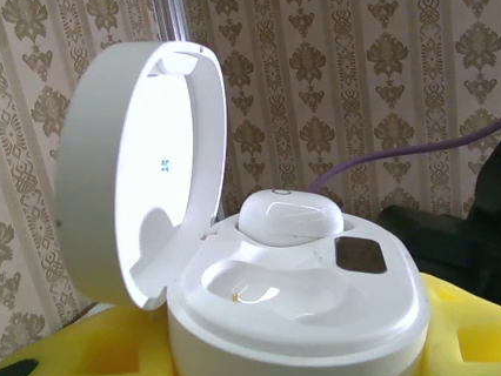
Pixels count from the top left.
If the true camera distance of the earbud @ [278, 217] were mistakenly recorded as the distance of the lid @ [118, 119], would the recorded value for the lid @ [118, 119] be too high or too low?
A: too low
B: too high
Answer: B: too high
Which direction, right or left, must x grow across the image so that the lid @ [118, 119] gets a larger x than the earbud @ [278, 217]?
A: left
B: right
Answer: A: left
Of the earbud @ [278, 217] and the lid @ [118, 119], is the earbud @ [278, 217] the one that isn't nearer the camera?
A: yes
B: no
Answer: A: yes
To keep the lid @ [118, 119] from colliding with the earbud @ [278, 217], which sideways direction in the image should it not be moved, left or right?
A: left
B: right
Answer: B: right
